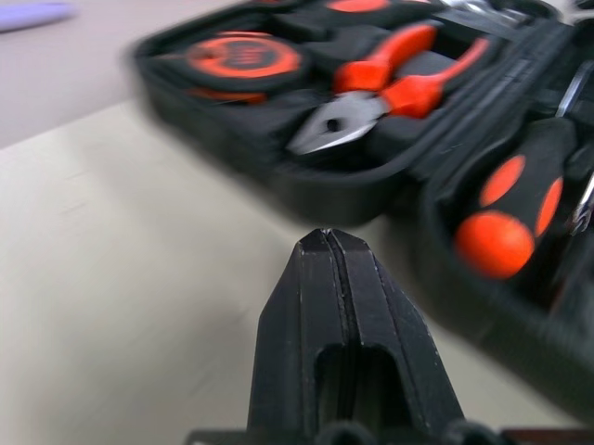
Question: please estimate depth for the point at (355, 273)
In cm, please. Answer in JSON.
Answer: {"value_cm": 7.2}

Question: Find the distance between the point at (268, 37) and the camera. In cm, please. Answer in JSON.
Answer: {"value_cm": 19.3}

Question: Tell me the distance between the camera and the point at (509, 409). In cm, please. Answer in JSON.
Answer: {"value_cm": 9.6}

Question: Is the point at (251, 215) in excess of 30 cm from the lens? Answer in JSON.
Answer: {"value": false}

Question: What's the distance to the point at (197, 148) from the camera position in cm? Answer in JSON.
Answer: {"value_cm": 15.2}

